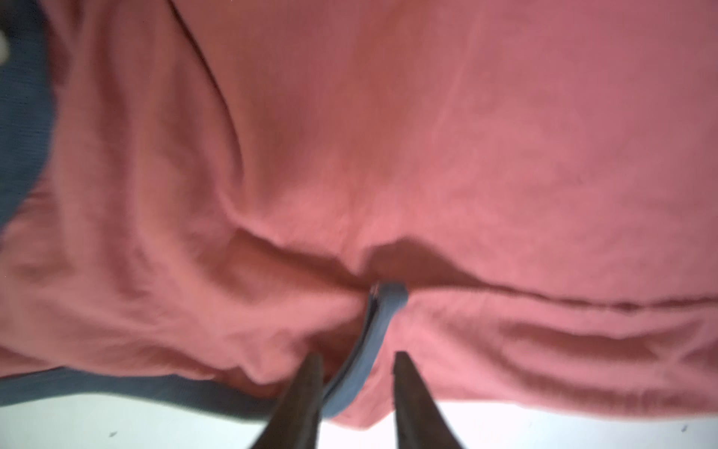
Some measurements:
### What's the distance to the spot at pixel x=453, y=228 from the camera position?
152 mm

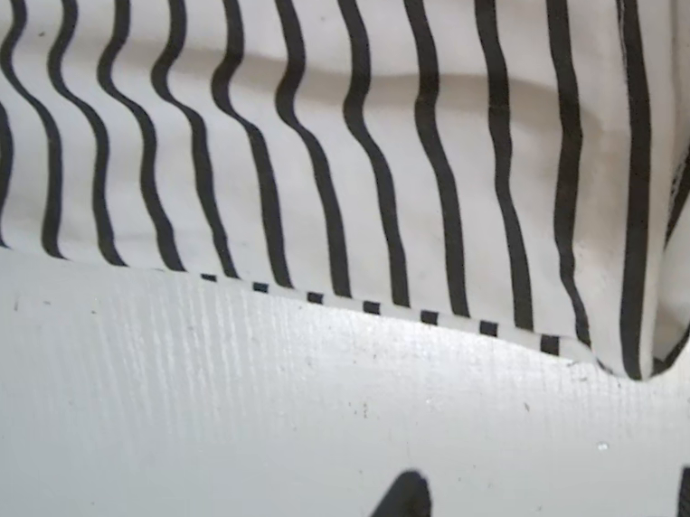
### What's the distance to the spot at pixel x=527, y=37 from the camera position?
143 mm

